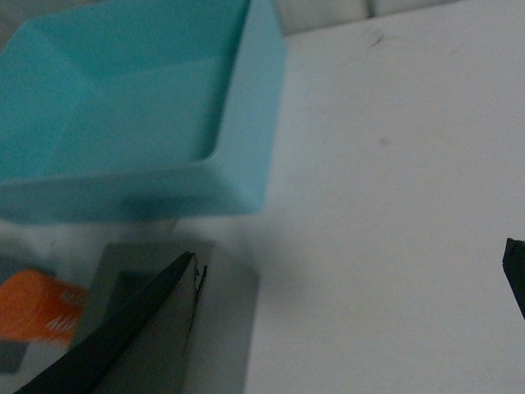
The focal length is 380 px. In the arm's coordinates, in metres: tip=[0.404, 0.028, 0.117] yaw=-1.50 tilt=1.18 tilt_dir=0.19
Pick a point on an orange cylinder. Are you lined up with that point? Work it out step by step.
Orange cylinder: pixel (41, 307)
Where the gripper would land if it went straight down: (395, 373)
Offset right in the image ≈ -0.235 m
Offset up in the image ≈ 0.036 m
Image right, in the arm's axes = (cos(yaw), sin(yaw)) = (cos(-1.50), sin(-1.50)) = (0.071, -0.997)
Image up, in the arm's axes = (-sin(yaw), cos(yaw)) = (0.997, 0.071)
Move = offset right * image right + offset up * image up = -0.235 * (0.071, -0.997) + 0.036 * (0.997, 0.071) = (0.019, 0.237) m
Target = tip + move = (0.404, 0.028) + (0.019, 0.237) = (0.423, 0.265) m
Distance to move = sqrt(0.019^2 + 0.237^2) = 0.238 m
Lined up (within 0.02 m)? 0.238 >= 0.02, so no
